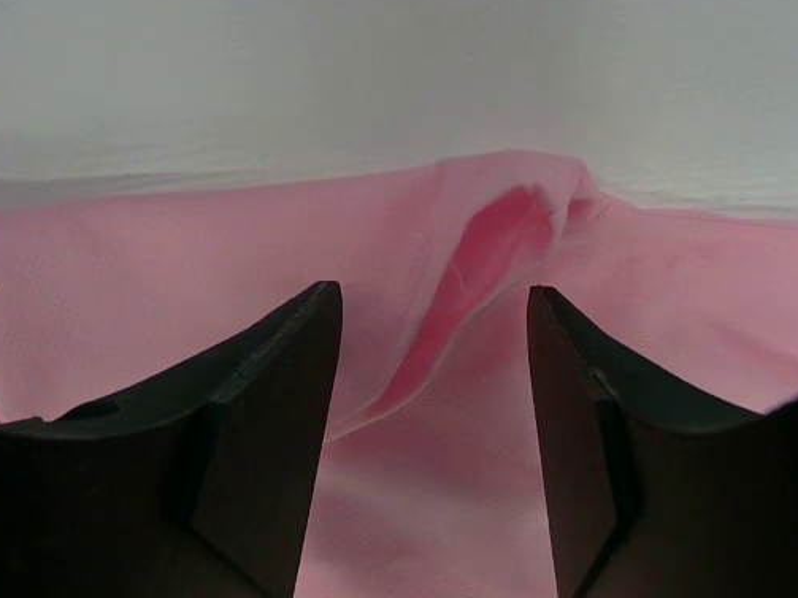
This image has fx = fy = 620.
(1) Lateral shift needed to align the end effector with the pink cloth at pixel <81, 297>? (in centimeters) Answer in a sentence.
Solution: I need to move sideways to line up with the pink cloth at pixel <81, 297>, and the move is 9.3cm left.
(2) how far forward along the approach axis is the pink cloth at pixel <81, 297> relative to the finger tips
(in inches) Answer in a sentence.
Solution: Only counting the approach direction, the pink cloth at pixel <81, 297> is forward of the fingertip plane by 0.3in.
